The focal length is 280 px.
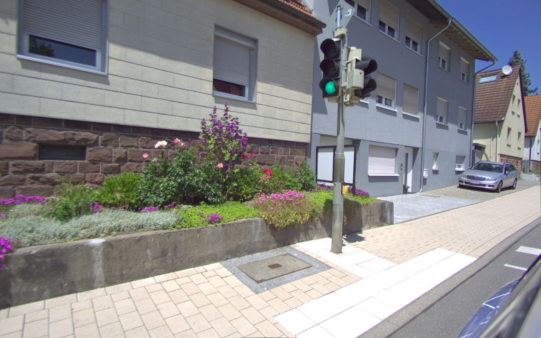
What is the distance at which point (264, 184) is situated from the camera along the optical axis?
545 centimetres

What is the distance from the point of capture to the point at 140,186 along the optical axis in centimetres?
423

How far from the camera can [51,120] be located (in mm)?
4586

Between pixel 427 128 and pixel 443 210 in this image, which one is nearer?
pixel 443 210

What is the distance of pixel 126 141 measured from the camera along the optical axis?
529 cm

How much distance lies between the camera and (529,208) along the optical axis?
939 centimetres

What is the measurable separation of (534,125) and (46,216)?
1676 inches

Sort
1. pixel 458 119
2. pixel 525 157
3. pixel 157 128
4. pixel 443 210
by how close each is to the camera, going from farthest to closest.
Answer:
pixel 525 157, pixel 458 119, pixel 443 210, pixel 157 128

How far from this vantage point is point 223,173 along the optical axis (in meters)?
4.80

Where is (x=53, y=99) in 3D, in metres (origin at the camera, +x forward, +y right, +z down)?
(4.56, -3.49, -1.04)

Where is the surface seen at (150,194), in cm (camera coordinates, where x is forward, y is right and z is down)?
(432, -180, 43)

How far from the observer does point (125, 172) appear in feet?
17.5

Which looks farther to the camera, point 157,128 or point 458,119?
point 458,119

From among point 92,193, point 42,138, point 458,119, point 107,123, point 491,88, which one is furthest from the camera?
point 491,88

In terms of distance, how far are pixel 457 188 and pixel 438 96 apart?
4626 mm

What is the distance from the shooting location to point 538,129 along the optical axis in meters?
30.3

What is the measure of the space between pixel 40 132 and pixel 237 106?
149 inches

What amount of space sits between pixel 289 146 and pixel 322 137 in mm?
1985

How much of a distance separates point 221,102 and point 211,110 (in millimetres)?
340

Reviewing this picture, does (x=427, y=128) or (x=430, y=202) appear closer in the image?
(x=430, y=202)

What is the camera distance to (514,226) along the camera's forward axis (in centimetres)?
670

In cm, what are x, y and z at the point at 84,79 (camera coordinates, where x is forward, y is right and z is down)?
(483, -315, -143)

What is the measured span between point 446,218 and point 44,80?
9117 mm
